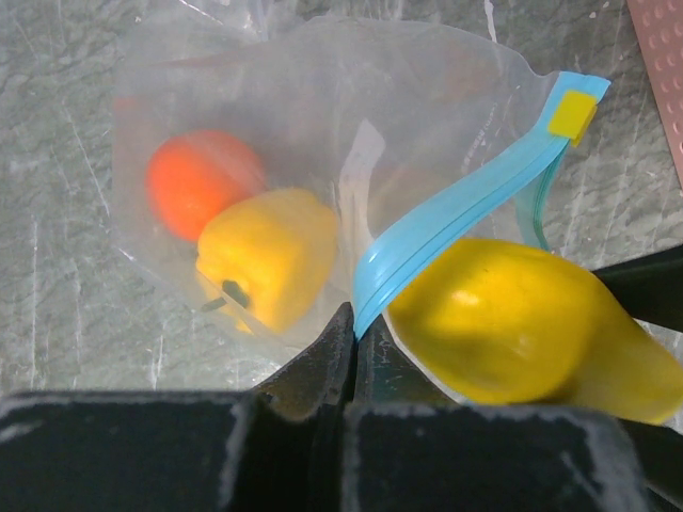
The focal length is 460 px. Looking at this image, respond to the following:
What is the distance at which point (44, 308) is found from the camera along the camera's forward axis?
39.4cm

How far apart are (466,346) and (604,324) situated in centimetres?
4.4

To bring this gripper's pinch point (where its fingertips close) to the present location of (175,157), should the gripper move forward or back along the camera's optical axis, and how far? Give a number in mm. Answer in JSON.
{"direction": "forward", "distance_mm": 140}

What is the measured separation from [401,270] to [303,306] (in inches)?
7.42

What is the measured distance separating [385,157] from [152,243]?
19.4cm

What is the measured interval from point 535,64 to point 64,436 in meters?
0.354

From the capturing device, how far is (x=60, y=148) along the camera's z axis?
1.203ft

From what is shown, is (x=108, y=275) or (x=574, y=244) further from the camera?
(x=108, y=275)

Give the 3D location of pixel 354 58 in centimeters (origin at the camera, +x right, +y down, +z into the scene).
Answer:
(1.0, -14.1, 32.8)

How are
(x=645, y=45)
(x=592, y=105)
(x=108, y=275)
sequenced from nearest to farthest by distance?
(x=592, y=105) < (x=645, y=45) < (x=108, y=275)

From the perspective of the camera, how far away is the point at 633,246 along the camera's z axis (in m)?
0.329

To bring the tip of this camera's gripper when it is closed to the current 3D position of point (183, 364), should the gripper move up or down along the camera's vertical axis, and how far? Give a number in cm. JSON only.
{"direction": "down", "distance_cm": 7.1}

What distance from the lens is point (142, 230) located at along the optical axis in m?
0.372

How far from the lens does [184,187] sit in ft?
0.930

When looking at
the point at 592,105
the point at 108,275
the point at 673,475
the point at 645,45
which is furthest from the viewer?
the point at 108,275

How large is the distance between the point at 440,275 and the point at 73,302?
1.160 feet

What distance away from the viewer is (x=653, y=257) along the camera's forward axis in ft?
0.461

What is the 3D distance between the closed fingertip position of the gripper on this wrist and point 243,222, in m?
0.142

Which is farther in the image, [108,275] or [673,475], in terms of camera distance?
[108,275]

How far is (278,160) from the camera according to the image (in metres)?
0.343

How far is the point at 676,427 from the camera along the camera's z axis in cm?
35.1

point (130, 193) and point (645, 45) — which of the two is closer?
point (645, 45)

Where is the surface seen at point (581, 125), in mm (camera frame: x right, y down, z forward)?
(72, -39, 132)

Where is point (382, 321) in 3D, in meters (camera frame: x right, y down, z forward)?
(0.011, 0.017, 0.122)

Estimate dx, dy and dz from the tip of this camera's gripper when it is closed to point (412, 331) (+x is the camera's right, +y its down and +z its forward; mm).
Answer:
(15, 5, -4)

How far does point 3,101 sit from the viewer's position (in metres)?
0.365

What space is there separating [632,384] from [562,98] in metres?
0.096
